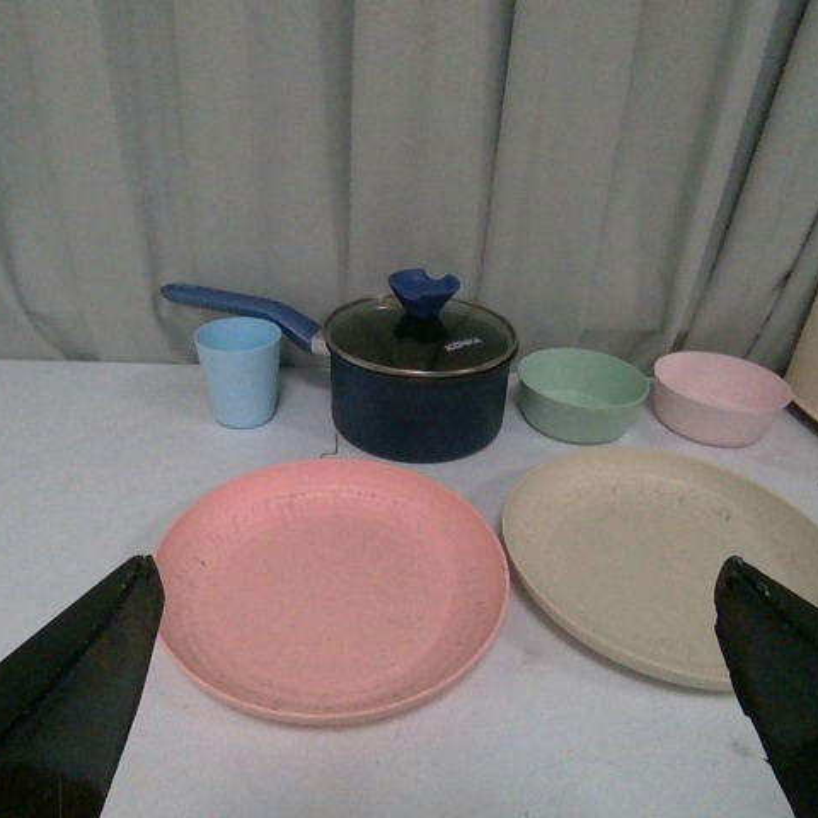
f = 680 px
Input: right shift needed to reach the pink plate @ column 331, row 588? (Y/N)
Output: N
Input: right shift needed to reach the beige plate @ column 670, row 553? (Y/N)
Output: Y
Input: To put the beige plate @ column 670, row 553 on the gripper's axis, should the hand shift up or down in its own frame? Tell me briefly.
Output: The gripper should go down.
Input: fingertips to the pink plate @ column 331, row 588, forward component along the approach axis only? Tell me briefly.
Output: Something like 25.8cm.
